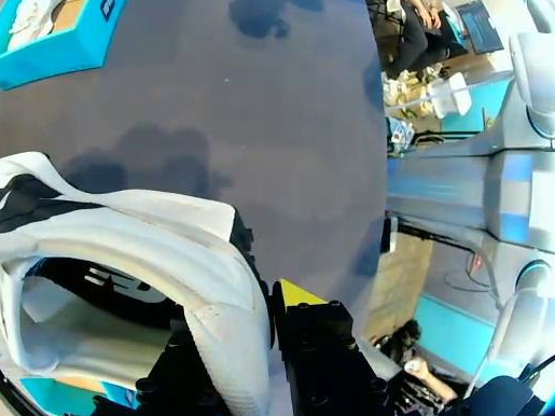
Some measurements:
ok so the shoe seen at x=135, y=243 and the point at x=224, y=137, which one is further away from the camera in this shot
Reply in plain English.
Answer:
Out of the shoe seen at x=135, y=243 and the point at x=224, y=137, the one further from the camera is the point at x=224, y=137.
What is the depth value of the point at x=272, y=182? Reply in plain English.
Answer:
The range from the camera to the point at x=272, y=182 is 417 millimeters.
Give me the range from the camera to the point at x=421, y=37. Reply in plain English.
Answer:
From the lens, the point at x=421, y=37 is about 1006 millimeters away.
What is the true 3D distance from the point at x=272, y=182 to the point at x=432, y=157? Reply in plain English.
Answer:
The point at x=432, y=157 lies at a distance from the point at x=272, y=182 of about 660 millimeters.
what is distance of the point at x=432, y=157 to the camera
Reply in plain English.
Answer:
Seen from the camera, the point at x=432, y=157 lies at a depth of 688 millimeters.
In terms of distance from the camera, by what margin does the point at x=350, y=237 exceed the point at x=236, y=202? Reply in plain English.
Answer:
The camera's distance to the point at x=350, y=237 is greater than its distance to the point at x=236, y=202 by 110 millimeters.
